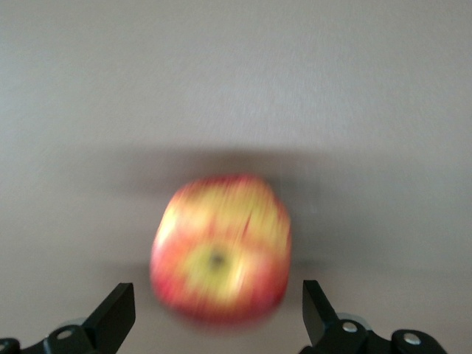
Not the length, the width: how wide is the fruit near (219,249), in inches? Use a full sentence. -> To grasp the fruit near (219,249), the gripper must open about 2.5 inches.
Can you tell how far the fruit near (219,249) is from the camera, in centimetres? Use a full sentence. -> The camera sees the fruit near (219,249) at a depth of 12.2 centimetres.
